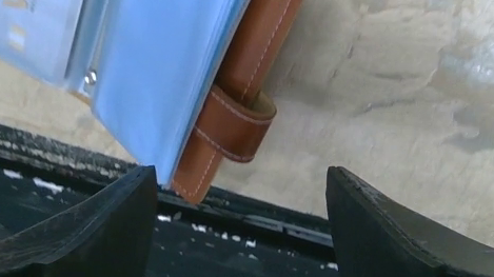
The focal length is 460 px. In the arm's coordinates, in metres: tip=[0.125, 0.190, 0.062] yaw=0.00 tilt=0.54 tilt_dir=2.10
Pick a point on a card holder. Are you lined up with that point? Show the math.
Card holder: at (229, 120)
Where the gripper would land: (256, 154)
Error right in the image ~ -0.009 m
Error up in the image ~ 0.014 m
Image right, in the arm's axes = (cos(yaw), sin(yaw)) = (cos(0.00), sin(0.00)) = (1.000, 0.000)
Image up, in the arm's axes = (-sin(yaw), cos(yaw)) = (0.000, 1.000)
Move = error right * image right + error up * image up = -0.009 * (1.000, 0.000) + 0.014 * (0.000, 1.000) = (-0.009, 0.014) m
Target = tip + move = (0.125, 0.190) + (-0.009, 0.014) = (0.116, 0.204) m
Length of the move = sqrt((-0.009)**2 + 0.014**2) = 0.017 m
Lined up (within 0.02 m)? 0.017 < 0.02, so yes
